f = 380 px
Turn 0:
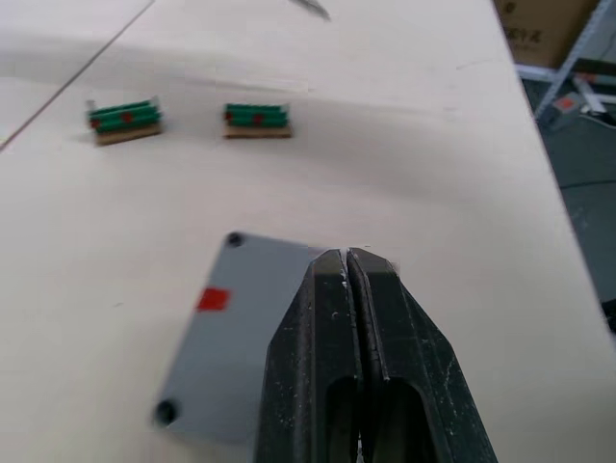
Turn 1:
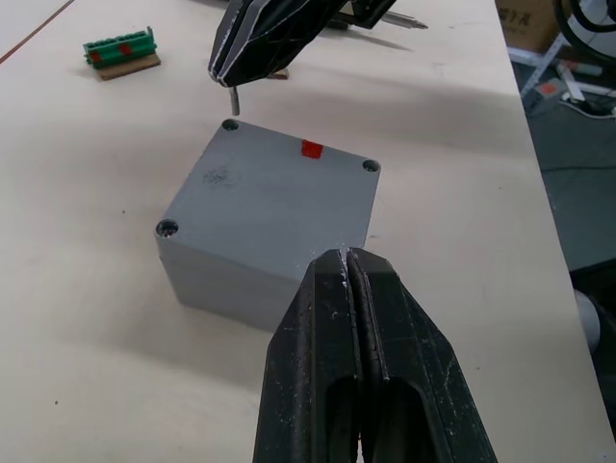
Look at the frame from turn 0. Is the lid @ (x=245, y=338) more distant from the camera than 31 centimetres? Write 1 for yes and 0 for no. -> 0
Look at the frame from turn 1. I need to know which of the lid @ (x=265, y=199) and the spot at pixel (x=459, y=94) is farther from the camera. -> The spot at pixel (x=459, y=94)
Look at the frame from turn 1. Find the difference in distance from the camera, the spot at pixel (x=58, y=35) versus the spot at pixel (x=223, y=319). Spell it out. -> Ten centimetres
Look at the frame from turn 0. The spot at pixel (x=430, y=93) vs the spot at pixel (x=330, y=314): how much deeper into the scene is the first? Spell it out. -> Twenty-seven centimetres
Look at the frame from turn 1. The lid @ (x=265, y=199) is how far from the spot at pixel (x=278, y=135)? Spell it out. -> Four centimetres
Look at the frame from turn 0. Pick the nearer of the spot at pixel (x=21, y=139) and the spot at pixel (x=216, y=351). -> The spot at pixel (x=216, y=351)
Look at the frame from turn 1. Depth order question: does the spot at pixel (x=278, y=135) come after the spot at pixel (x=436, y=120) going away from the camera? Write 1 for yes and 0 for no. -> 0
